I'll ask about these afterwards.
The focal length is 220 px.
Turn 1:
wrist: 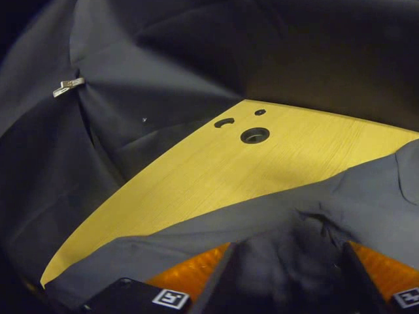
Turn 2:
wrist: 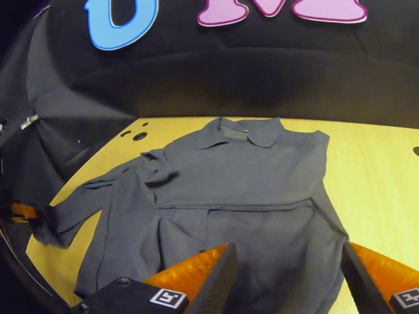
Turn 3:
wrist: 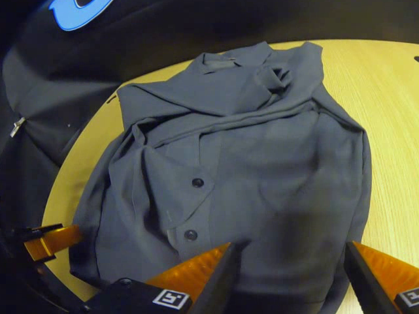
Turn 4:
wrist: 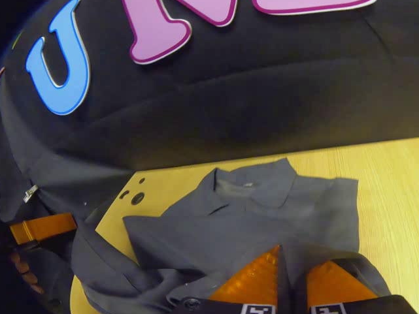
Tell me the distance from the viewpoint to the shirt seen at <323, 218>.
26.8 cm.
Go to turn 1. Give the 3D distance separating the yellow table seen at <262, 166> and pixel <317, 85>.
19.4 cm.
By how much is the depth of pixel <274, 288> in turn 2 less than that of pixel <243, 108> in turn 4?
14.5 cm.
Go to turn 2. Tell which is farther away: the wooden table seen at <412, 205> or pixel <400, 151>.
Pixel <400, 151>.
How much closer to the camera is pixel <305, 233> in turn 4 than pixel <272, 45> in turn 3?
21.1 cm.
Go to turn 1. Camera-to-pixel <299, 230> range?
17.3 cm.
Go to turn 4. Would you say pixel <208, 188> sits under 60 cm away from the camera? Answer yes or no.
Yes.
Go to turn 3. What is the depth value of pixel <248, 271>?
16.3 cm.
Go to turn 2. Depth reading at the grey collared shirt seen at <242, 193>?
35.8 cm.
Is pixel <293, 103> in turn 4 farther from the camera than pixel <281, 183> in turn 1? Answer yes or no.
Yes.
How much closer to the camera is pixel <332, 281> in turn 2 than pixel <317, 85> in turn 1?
12.2 cm.
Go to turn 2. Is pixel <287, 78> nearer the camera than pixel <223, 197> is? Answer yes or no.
No.
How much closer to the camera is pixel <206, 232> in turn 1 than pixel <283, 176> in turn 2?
16.1 cm.
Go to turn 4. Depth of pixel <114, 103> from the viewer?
41.0 cm.
